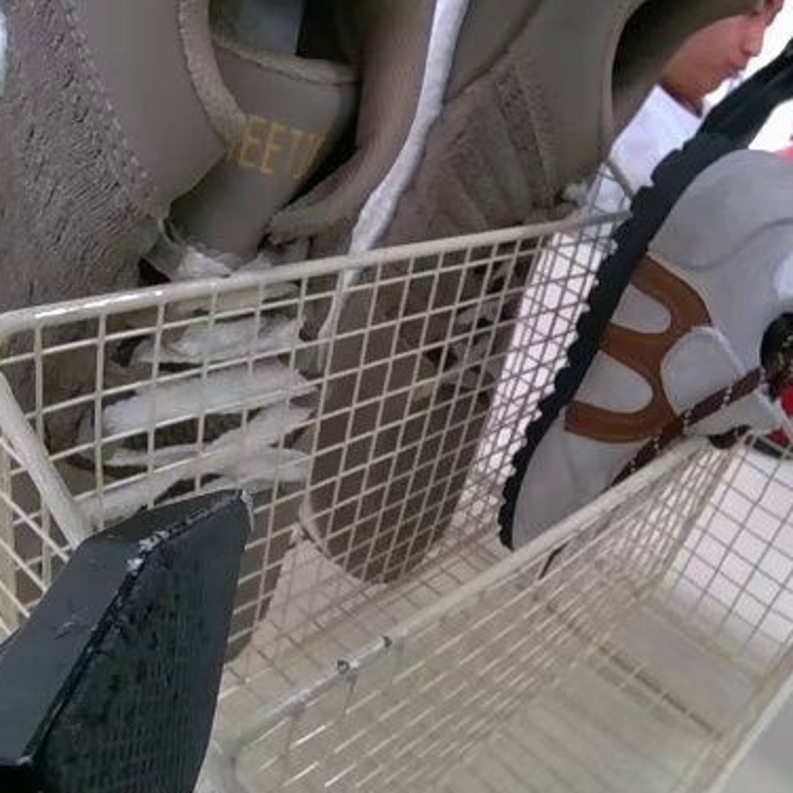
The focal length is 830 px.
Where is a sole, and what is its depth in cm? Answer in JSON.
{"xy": [678, 169], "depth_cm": 23.7}
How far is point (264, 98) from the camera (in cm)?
16.7
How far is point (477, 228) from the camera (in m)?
0.256
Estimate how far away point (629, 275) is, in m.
0.245
